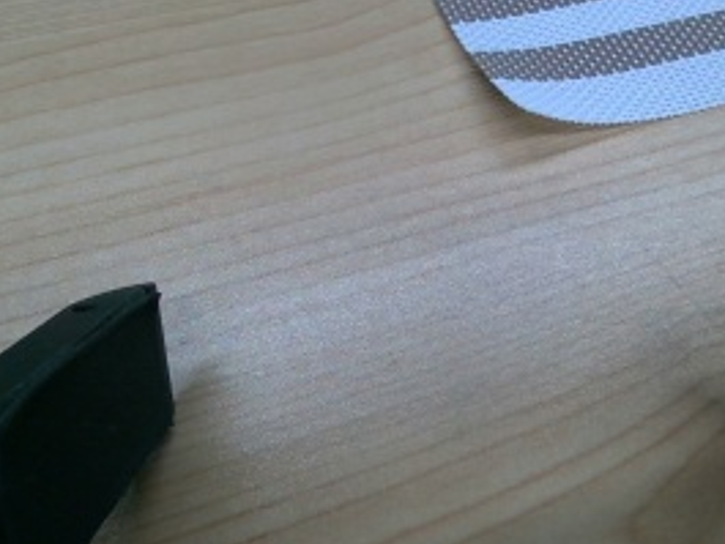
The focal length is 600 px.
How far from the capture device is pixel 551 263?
4.25 inches

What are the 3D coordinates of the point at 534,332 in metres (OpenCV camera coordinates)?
(0.030, 0.011, 0.102)

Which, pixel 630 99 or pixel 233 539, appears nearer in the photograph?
pixel 233 539

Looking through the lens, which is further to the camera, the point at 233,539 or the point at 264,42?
the point at 264,42

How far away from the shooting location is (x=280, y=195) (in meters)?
0.117

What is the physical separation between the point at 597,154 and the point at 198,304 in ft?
0.273

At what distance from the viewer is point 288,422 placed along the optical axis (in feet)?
0.320

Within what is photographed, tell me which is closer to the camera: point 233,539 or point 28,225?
point 233,539

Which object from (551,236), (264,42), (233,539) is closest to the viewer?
(233,539)

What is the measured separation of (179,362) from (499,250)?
2.37 inches

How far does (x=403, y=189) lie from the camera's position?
11.6 cm

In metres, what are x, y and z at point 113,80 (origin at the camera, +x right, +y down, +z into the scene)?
(-0.054, -0.042, 0.132)

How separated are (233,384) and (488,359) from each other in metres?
0.043

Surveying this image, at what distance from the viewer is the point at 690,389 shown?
0.097 metres

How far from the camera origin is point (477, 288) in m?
0.106

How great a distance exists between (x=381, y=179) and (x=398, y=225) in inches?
0.43

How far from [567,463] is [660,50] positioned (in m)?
0.094

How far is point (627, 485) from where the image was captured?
91 mm

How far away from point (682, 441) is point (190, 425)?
3.15 inches

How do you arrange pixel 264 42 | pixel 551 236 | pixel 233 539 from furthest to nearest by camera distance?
pixel 264 42 > pixel 551 236 > pixel 233 539

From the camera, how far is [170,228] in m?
0.115

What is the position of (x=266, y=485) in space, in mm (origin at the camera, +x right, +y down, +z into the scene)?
(-15, 33, 93)

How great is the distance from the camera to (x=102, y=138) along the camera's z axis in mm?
125
